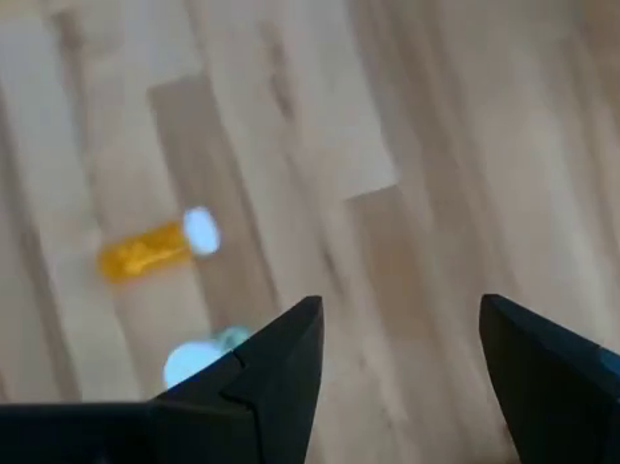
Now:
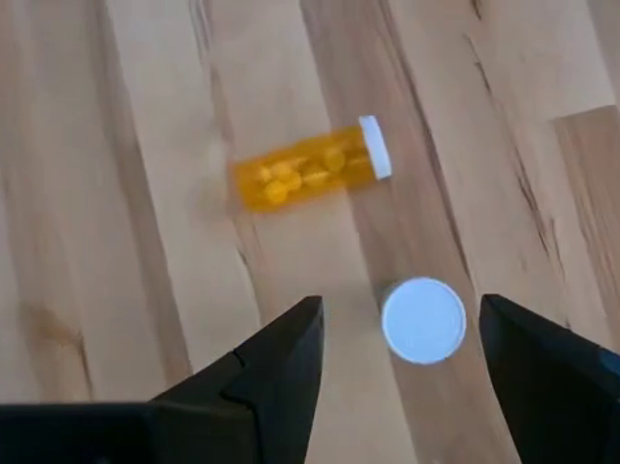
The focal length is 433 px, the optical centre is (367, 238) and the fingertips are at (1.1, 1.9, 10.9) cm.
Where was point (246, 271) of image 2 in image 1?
[119, 326]
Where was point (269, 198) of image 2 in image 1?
[134, 269]
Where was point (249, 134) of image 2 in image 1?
[120, 220]
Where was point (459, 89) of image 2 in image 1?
[275, 179]
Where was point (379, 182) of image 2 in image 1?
[213, 255]
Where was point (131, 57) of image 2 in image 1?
[29, 166]
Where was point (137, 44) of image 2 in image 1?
[34, 155]
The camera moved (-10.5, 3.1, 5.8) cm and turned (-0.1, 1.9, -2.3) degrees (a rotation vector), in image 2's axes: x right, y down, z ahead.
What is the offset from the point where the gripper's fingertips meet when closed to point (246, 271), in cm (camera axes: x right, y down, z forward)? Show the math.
Match in image 1: (119, 326)
Lens distortion: small
With the camera's turn undone = (119, 326) rotated by (0.1, -1.9, 2.3) degrees = (96, 316)
Parallax in x = 96 − 246 = -150 px
Pixels from centre = 96 − 367 = -271 px
Depth = (focal length × move right − pixels from centre × move ahead) / parallax = (433 × (-10.5) − (-271) × 5.8) / (-150) = (-4546.5 − (-1571.8)) / (-150) = -2974.7 / (-150) = 19.8 cm
Right of the camera = (x − centre x) × depth / focal length = (246 − 367) × 19.8 / 433 = -5.5 cm
Down from the camera = (y − centre y) × depth / focal length = (271 − 238) × 19.8 / 433 = 1.5 cm
From the fingertips = (right, down, depth) − fingertips = (-5.5, 1.5, 19.8) − (1.1, 1.9, 10.9) = (-6.6, -0.4, 8.9) cm
Would the fingertips close on that exact spot? no
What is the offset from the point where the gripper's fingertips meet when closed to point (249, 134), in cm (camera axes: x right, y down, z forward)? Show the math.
Match in image 1: (120, 220)
Lens distortion: small
With the camera's turn undone = (120, 220) rotated by (0.1, -1.9, 2.3) degrees = (102, 208)
Parallax in x = 102 − 249 = -147 px
Pixels from centre = 102 − 367 = -265 px
Depth = (focal length × move right − pixels from centre × move ahead) / parallax = (433 × (-10.5) − (-265) × 5.8) / (-147) = (-4546.5 − (-1537)) / (-147) = -3009.5 / (-147) = 20.5 cm
Right of the camera = (x − centre x) × depth / focal length = (249 − 367) × 20.5 / 433 = -5.6 cm
Down from the camera = (y − centre y) × depth / focal length = (134 − 238) × 20.5 / 433 = -4.9 cm
From the fingertips = (right, down, depth) − fingertips = (-5.6, -4.9, 20.5) − (1.1, 1.9, 10.9) = (-6.7, -6.8, 9.6) cm
Would the fingertips close on that exact spot? no
